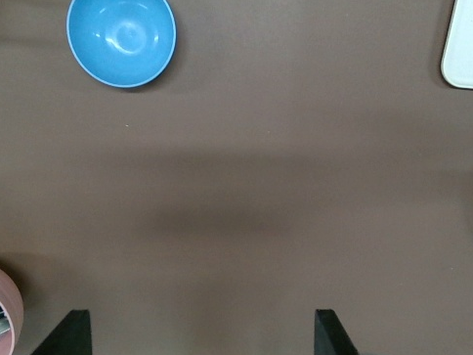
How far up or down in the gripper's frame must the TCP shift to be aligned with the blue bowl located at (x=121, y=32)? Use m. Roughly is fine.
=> It's 0.22m up.
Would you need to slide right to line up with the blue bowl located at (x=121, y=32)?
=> No.
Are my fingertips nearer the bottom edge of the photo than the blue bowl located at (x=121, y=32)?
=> Yes.
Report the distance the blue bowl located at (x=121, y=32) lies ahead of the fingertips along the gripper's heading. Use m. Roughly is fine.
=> 0.36m along the approach axis.
